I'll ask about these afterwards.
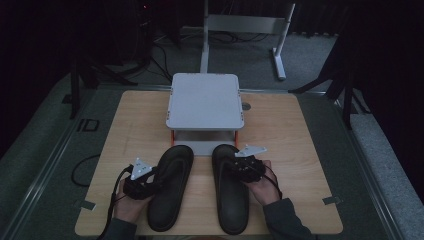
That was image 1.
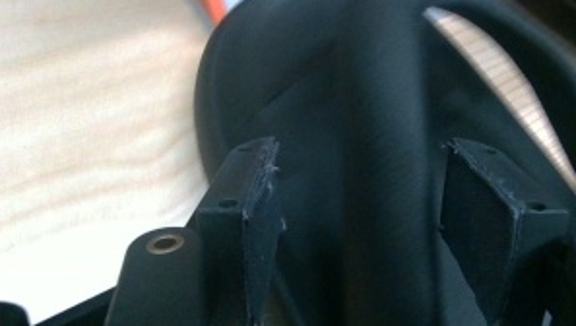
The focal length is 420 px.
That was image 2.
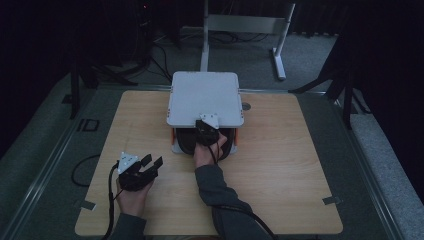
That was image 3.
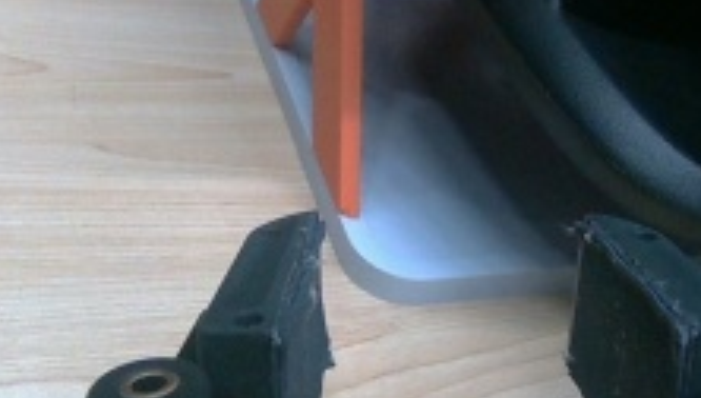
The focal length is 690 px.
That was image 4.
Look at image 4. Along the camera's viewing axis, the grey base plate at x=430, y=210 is 25.2 centimeters out.
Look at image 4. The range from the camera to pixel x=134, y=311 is 19.9 centimeters.
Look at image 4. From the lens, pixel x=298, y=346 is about 8.2 centimeters away.
